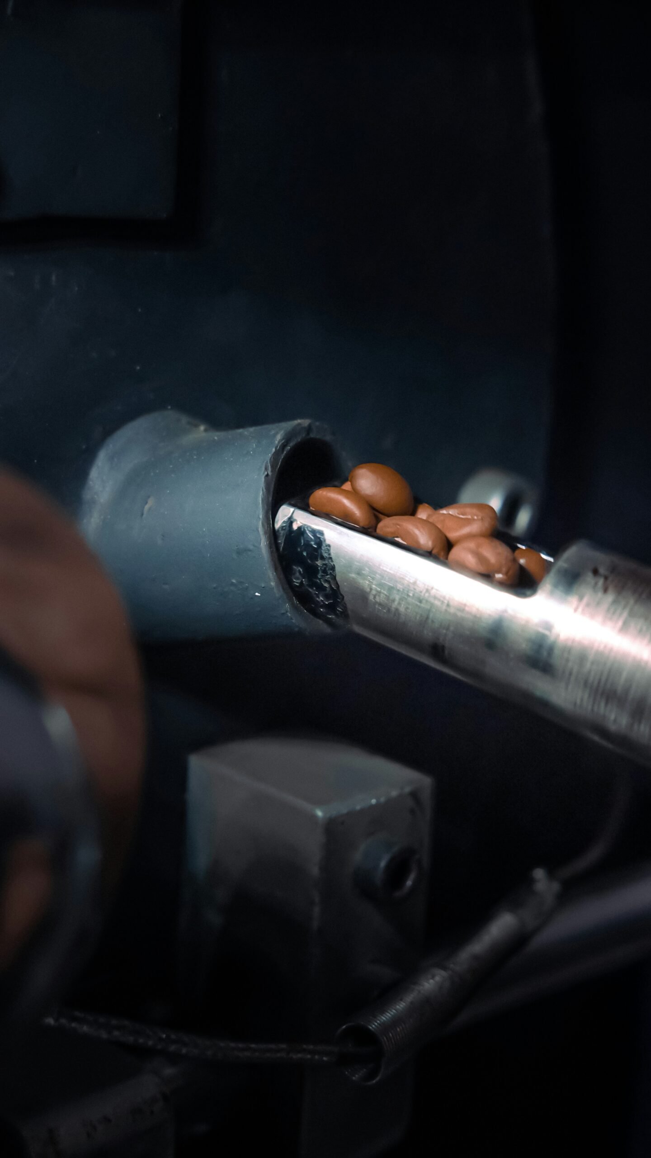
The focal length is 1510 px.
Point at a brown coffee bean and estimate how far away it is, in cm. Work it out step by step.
Location: (485, 558)
Edges: (452, 548), (519, 570)
Size in pixels = sqrt((519 - 452)^2 + (570 - 548)^2) = 71 px
Physical size: about 1.1 cm
Distance from the camera = focal length * physical size / size in pixels = 1510 * 1.1 / 71 = 23.4 cm
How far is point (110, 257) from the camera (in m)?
0.300
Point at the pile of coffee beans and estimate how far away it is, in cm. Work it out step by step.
Location: (427, 524)
Edges: (321, 488), (543, 573)
Size in pixels = sqrt((543 - 321)^2 + (573 - 488)^2) = 238 px
Physical size: about 4.1 cm
Distance from the camera = focal length * physical size / size in pixels = 1510 * 4.1 / 238 = 26.0 cm
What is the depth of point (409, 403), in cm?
36.2
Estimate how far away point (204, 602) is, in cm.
28.1
